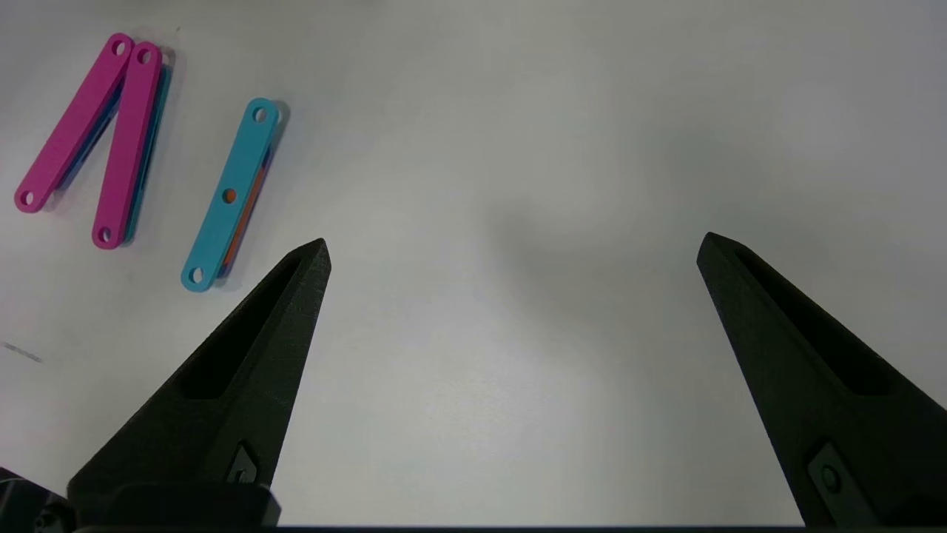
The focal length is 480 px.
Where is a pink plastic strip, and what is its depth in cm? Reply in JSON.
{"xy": [103, 78], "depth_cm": 29.7}
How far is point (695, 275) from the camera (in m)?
0.242
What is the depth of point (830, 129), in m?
0.236
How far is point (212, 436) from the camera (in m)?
0.070
